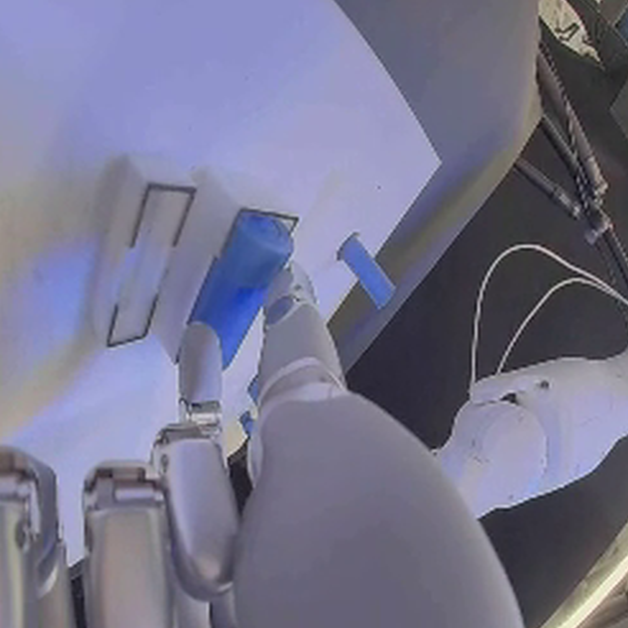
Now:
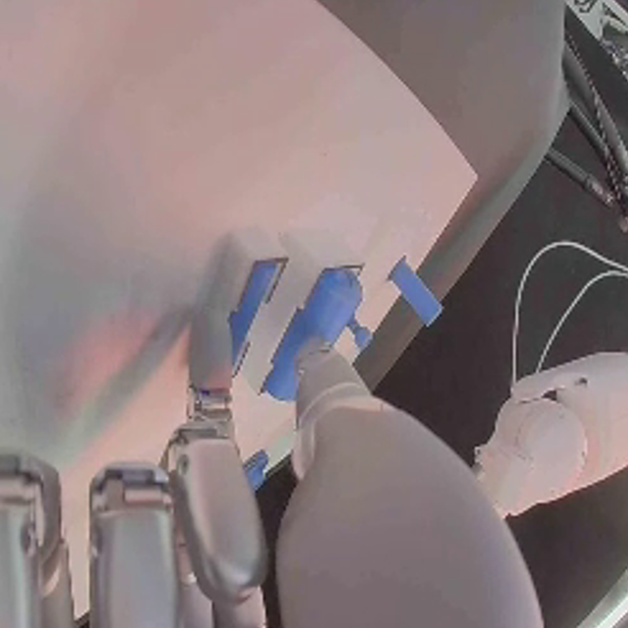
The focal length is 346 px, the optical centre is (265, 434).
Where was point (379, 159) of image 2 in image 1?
[321, 104]
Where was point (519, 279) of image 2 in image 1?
[481, 278]
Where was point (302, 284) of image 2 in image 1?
[217, 227]
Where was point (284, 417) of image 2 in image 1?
[225, 402]
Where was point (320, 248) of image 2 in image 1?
[243, 191]
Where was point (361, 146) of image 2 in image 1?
[297, 82]
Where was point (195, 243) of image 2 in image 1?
[84, 165]
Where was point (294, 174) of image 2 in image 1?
[211, 98]
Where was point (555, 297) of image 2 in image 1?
[518, 303]
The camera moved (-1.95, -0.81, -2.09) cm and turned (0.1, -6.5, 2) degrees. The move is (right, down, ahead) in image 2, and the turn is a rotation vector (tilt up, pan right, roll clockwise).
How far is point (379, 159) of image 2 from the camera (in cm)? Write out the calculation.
In image 1: (321, 104)
Lens distortion: too large to triangulate
Estimated depth ≈ 13.2 cm
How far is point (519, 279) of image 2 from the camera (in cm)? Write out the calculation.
In image 1: (481, 278)
Lens distortion: too large to triangulate
Estimated depth ≈ 54.8 cm
